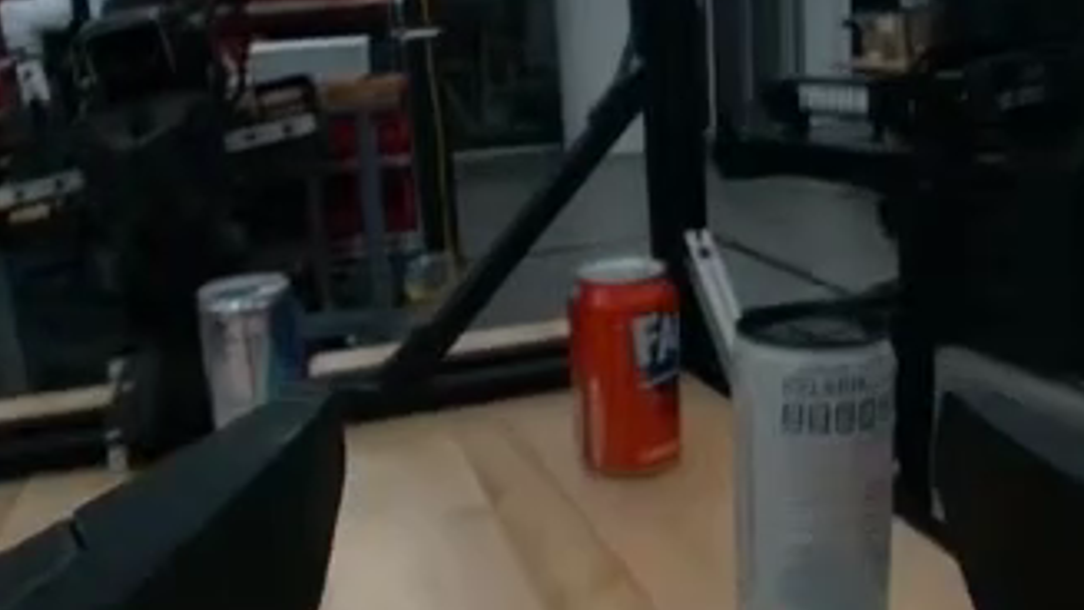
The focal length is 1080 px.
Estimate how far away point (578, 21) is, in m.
4.527
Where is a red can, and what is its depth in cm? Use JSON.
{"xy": [624, 306], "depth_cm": 62.2}
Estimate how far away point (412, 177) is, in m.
3.821
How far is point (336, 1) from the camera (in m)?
3.783
